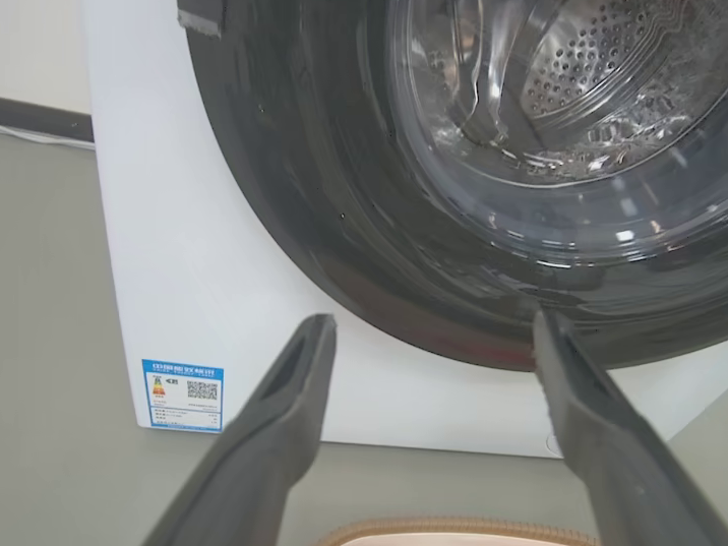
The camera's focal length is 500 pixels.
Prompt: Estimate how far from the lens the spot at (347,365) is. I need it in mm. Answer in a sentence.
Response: The spot at (347,365) appears at a camera distance of 432mm.

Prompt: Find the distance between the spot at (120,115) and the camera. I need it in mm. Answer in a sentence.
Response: In camera coordinates, the spot at (120,115) has a depth of 282mm.

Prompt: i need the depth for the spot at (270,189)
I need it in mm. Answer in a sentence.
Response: The spot at (270,189) lies at roughly 289mm from the camera.

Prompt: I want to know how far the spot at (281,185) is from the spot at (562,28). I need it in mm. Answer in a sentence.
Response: distance from the spot at (281,185) to the spot at (562,28) is roughly 196mm

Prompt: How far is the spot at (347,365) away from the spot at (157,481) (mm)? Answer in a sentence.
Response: The Euclidean distance from the spot at (347,365) to the spot at (157,481) measures 206mm.

